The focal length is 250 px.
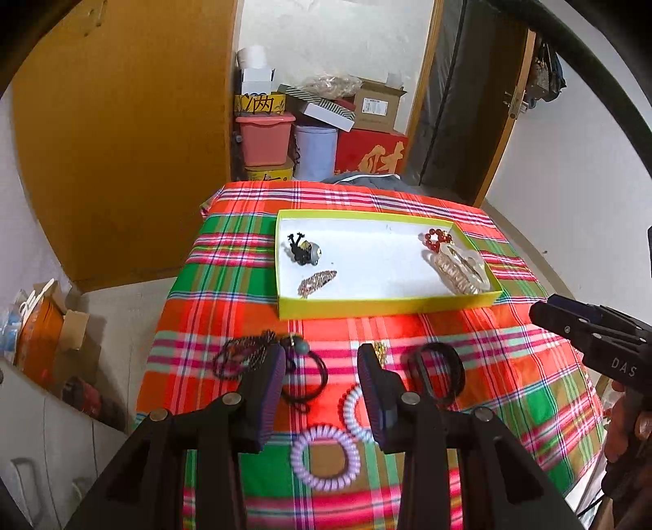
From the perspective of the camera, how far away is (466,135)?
1.510 metres

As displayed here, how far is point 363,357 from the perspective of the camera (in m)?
0.106

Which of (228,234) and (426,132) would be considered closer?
(228,234)

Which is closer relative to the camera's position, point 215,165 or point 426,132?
point 215,165

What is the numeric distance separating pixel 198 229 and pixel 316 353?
0.723m

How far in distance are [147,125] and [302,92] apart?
0.598 metres

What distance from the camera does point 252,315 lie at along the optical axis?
0.235 meters

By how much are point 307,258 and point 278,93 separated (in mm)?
854

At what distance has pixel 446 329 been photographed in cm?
25.3

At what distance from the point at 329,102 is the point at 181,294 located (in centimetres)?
95.3

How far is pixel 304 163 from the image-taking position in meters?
0.988

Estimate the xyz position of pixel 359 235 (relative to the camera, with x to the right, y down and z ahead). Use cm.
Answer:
(5.0, -6.8, 34.3)

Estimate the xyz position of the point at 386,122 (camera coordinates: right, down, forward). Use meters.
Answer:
(0.303, -0.784, 1.004)

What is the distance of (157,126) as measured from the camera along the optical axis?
45.7 cm

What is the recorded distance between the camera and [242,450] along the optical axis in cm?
6.4

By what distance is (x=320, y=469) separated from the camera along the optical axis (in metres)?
0.149

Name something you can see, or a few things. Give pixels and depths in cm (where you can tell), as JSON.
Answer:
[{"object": "red bead bracelet", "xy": [437, 240]}, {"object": "dark bead necklace", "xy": [244, 355]}, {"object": "plaid-covered table", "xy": [509, 366], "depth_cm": 22.3}, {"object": "small black figure clip", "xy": [304, 250], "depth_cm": 28.5}, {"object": "glittery barrette", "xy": [316, 281], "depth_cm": 26.8}, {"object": "shallow yellow tray", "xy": [383, 308], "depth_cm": 24.4}]

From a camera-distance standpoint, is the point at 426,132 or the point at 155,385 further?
the point at 426,132
